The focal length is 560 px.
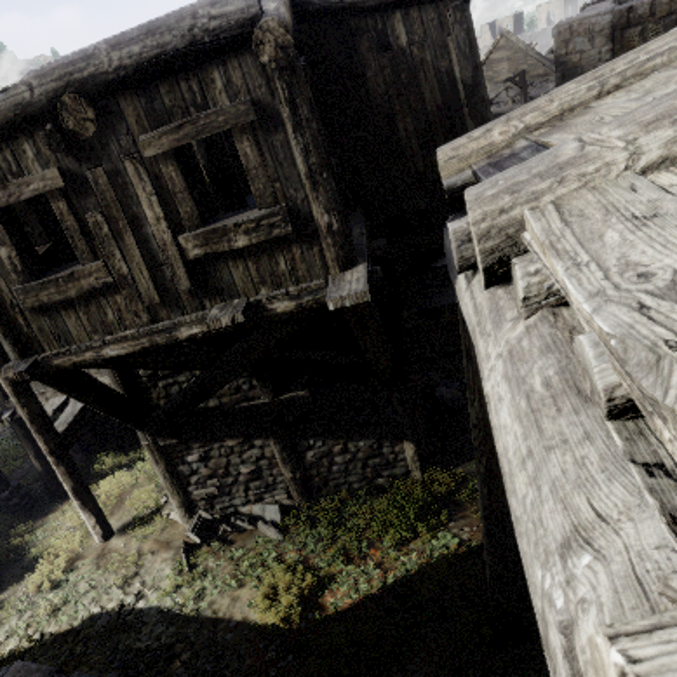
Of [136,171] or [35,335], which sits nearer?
[136,171]

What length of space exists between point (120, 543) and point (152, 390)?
410 centimetres

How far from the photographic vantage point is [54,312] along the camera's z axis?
720cm

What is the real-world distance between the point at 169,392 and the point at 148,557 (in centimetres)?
366

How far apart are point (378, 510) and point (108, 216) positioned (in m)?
6.73

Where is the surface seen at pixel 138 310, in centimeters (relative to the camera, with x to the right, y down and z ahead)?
(-258, -33, 710)

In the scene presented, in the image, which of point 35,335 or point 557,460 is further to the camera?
point 35,335

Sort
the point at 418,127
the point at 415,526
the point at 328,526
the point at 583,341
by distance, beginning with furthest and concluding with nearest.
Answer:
the point at 328,526 > the point at 415,526 > the point at 418,127 > the point at 583,341

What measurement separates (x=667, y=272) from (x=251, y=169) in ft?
18.3

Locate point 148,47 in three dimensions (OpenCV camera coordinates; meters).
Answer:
(-1.96, -2.94, 5.93)

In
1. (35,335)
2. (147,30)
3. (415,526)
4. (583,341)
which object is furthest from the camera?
(415,526)

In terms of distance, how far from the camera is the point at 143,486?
1380 centimetres

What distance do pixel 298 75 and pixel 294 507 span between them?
7.78 meters

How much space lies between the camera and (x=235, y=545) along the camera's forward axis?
1044 centimetres

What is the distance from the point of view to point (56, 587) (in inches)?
426

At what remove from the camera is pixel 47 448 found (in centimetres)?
1077

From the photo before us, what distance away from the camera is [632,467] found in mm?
1208

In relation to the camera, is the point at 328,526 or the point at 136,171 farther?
the point at 328,526

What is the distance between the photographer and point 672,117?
2.22 metres

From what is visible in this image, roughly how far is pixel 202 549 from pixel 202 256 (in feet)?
21.4

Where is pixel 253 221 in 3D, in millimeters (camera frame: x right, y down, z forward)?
(-1005, -1319, 6576)

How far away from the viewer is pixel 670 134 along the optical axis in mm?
2199

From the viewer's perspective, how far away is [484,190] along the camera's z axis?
95.3 inches
